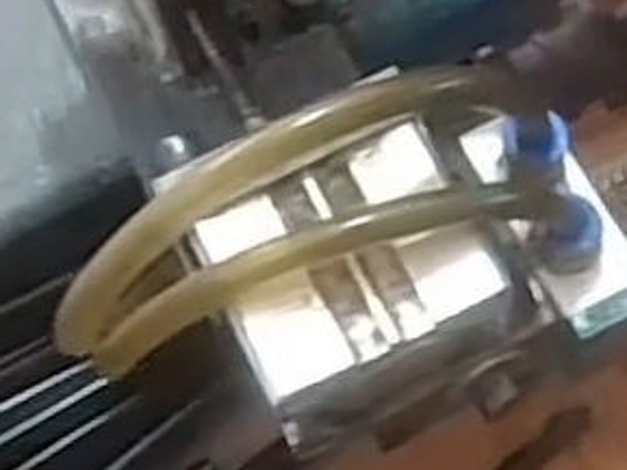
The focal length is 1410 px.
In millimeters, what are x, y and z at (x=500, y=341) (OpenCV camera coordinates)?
(40, 23, 302)

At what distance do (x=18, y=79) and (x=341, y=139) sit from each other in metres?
0.132

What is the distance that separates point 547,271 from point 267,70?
9.6 cm

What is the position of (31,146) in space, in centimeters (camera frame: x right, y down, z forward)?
(-7.3, -2.3, 37.8)

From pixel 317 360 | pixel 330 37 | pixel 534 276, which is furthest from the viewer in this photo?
pixel 330 37

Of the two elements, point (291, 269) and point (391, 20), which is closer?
point (291, 269)

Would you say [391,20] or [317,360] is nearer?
[317,360]

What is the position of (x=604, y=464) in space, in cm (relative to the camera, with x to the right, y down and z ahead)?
(8.6, 6.8, 41.3)

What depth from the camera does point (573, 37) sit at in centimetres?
33.4

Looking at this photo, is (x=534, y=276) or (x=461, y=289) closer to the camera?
(x=461, y=289)

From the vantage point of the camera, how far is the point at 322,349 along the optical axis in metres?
0.272

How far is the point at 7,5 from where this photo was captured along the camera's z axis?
1.260 feet

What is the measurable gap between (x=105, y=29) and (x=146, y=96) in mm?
20

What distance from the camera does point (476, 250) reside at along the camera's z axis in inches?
10.81

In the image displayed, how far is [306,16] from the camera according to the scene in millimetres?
372

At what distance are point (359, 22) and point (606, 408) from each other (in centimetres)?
14.0

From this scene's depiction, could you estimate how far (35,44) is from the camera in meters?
0.383

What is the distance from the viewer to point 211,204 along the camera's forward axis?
28.0cm

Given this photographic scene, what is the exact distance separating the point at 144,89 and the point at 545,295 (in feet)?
0.390

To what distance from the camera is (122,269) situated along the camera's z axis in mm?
278

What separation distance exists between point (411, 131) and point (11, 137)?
136 millimetres

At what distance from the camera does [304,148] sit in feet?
0.921

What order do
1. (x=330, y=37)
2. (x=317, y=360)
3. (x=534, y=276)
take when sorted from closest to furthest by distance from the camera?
(x=317, y=360) < (x=534, y=276) < (x=330, y=37)
